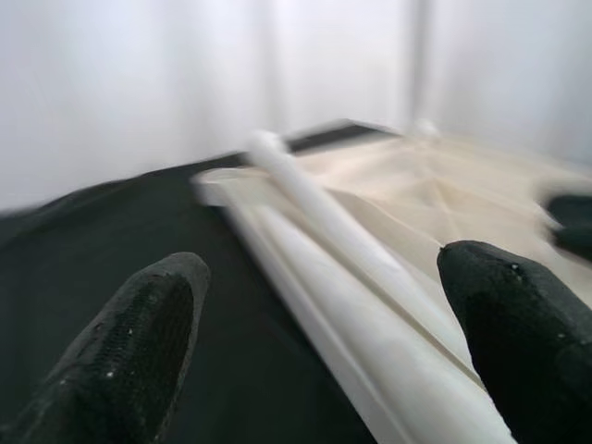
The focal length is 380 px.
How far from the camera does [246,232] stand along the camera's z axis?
1.202 feet

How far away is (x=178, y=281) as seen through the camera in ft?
0.26

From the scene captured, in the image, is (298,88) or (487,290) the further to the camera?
(298,88)

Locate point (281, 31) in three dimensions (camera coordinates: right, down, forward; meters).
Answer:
(-0.030, -0.335, 0.663)

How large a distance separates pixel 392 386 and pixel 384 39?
0.77 metres

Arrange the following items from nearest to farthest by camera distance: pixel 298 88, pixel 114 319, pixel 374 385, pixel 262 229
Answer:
1. pixel 114 319
2. pixel 374 385
3. pixel 262 229
4. pixel 298 88

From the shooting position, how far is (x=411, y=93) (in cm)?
84.8

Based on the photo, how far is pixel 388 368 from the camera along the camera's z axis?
0.20 metres

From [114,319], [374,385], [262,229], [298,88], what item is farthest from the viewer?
[298,88]

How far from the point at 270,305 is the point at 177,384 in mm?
215

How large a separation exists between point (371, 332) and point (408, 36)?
0.77 metres

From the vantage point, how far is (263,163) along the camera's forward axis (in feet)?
1.41

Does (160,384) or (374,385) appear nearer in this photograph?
(160,384)

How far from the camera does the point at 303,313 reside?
259mm

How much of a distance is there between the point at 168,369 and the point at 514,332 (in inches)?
2.54

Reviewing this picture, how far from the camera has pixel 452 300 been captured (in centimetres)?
9.3

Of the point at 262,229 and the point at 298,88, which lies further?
the point at 298,88

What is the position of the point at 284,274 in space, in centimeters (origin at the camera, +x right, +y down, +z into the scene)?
(-1.1, 4.0, 28.7)

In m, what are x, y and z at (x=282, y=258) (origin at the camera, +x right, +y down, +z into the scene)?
(-0.013, 0.029, 0.298)

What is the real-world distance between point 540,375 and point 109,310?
75mm

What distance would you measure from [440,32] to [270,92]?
433 mm

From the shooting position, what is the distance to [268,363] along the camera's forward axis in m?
0.24

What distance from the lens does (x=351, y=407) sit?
0.21 metres
